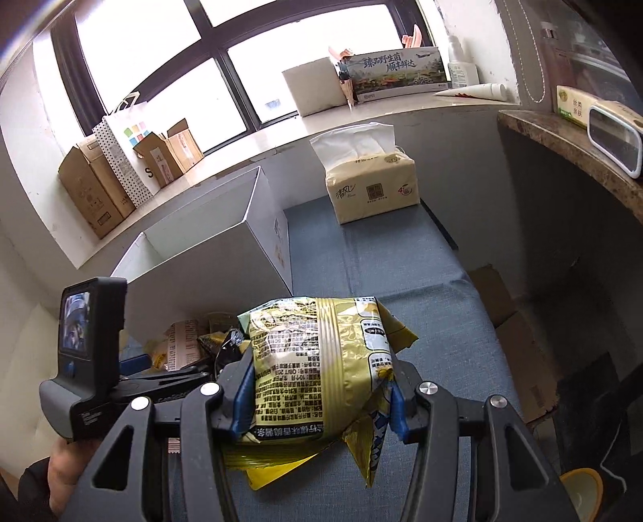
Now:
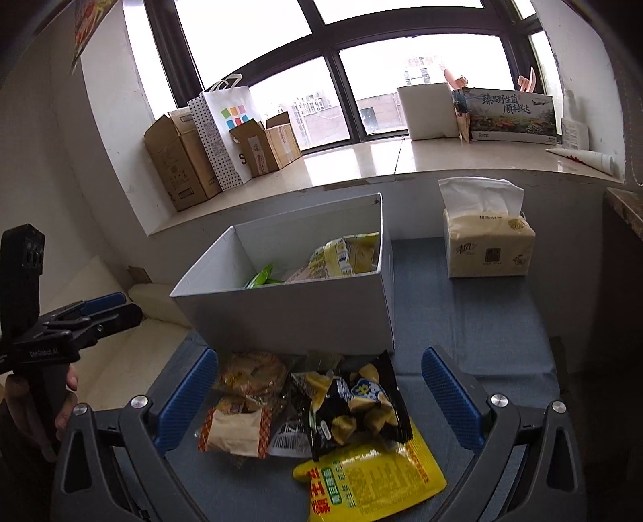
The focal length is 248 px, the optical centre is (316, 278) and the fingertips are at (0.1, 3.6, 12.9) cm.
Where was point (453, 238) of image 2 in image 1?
[330, 185]
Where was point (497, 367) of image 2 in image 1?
[398, 286]
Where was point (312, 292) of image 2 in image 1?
[193, 257]
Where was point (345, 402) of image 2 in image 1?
[236, 346]
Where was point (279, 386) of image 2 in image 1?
[199, 354]
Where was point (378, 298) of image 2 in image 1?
[253, 246]
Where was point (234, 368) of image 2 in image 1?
[156, 352]
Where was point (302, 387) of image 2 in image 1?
[208, 347]
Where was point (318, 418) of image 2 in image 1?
[218, 368]
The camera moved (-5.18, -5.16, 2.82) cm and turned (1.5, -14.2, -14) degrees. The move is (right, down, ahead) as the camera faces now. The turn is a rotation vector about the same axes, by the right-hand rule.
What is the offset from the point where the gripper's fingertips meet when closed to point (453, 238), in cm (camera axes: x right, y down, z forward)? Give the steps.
Match in image 1: (330, 185)
Lens distortion: too large to triangulate
Depth ≈ 29.0 cm
Right of the camera ≈ 18.1 cm
Down from the camera ≈ -5.2 cm
From the fingertips = (right, down, depth) − fingertips = (18.1, -5.2, 29.0) − (0.1, 3.6, 12.9) = (18.0, -8.8, 16.1) cm
Is that point where the fingertips would close? no
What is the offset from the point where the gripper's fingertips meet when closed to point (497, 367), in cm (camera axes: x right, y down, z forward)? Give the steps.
Match in image 1: (398, 286)
Lens distortion: too large to triangulate
Depth ≈ 20.1 cm
Right of the camera ≈ 19.5 cm
Down from the camera ≈ 9.6 cm
From the fingertips = (right, down, depth) − fingertips = (19.5, 9.6, 20.1) − (0.1, 3.6, 12.9) = (19.4, 6.0, 7.2) cm
Is that point where the fingertips would close? no
